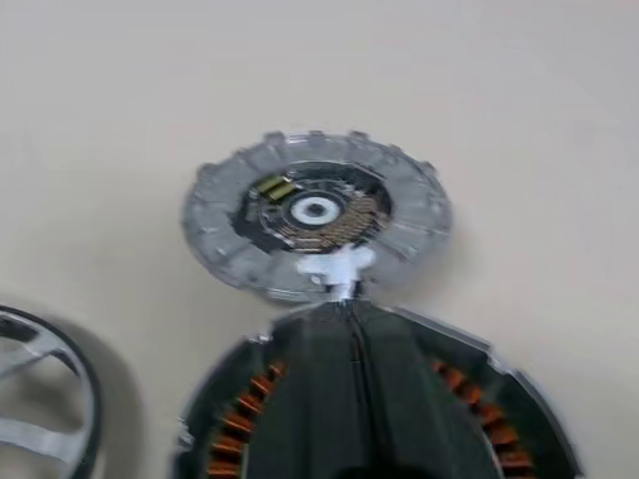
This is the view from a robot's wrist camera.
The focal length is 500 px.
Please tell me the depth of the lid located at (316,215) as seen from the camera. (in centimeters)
17.5 centimeters
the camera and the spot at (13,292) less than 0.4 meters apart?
Yes
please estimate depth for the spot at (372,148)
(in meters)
0.202 meters
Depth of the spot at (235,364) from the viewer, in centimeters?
12.6 centimeters
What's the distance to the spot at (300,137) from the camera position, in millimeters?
207 millimeters
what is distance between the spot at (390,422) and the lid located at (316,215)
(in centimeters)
11.8 centimeters
